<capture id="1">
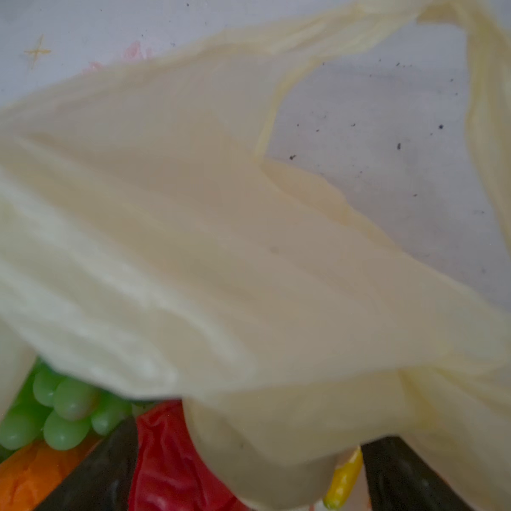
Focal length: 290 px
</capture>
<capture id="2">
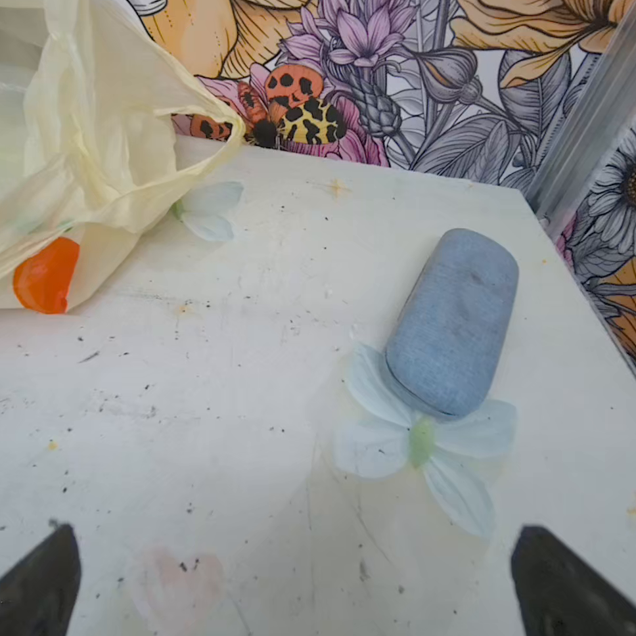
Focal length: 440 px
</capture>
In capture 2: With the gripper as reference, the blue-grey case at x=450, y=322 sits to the right.
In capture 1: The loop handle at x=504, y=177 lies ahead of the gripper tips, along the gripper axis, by 8.4 cm.
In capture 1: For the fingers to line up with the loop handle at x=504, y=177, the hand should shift 12.9 cm right.
